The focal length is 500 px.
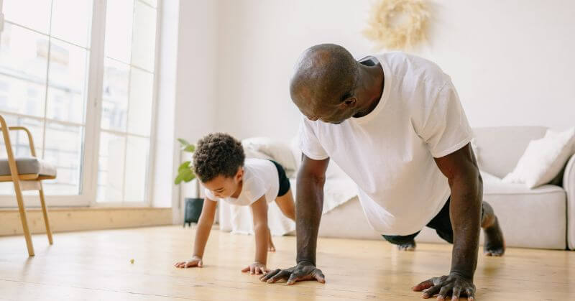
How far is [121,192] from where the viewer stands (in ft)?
14.5

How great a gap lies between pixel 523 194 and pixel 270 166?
1.80 meters

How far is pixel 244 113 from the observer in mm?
5301

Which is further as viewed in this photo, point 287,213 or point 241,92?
point 241,92

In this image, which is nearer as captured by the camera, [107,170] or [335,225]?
[335,225]

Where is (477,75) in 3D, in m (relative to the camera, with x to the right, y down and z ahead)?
(1.68, -0.67, 4.39)

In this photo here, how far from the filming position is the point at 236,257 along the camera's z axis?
7.34ft

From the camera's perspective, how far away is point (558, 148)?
324 centimetres

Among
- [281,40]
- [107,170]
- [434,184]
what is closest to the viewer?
[434,184]

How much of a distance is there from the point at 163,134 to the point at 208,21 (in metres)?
1.39

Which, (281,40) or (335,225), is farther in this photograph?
(281,40)

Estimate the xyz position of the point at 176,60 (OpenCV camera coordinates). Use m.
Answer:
(-1.08, -0.87, 4.82)

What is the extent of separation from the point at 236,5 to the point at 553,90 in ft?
10.7

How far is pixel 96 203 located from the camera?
4.02 m

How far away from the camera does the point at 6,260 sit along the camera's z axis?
1.92 metres

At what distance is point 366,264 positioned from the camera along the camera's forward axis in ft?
6.88

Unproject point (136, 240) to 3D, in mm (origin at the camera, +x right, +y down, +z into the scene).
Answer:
(-901, 535, 2959)

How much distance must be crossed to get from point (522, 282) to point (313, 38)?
3756mm

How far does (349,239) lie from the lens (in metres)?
3.52

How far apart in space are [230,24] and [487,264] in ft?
13.4

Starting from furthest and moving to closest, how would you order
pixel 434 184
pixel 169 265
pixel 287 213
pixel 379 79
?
1. pixel 287 213
2. pixel 169 265
3. pixel 434 184
4. pixel 379 79

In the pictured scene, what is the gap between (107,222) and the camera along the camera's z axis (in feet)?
12.8

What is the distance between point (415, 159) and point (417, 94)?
0.24m
